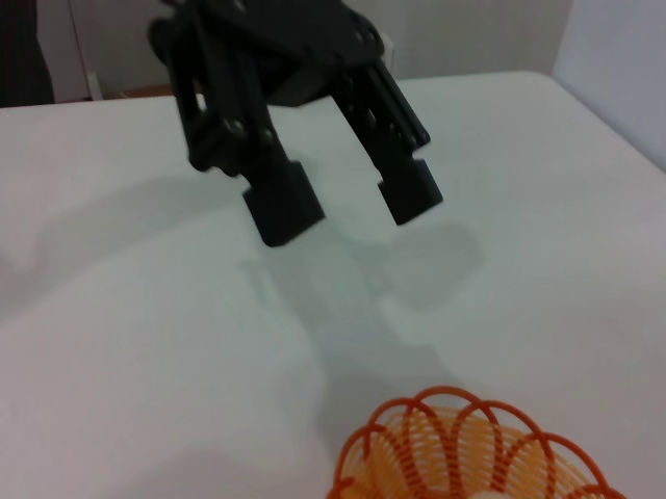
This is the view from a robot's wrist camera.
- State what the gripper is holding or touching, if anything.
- The gripper isn't holding or touching anything.
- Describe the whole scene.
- A black two-fingered gripper reaches in from the top over a mostly bare white surface. Part of a woven basket with a looped rim shows at the bottom edge, and there is a pale grey background at the top.
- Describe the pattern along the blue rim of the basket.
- The rim is orange-red, with overlapping loops.
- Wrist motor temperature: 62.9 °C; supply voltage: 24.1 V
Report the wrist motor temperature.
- The wrist motor temperature is 62.9 °C.
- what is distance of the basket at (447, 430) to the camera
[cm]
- about 30.1 centimeters
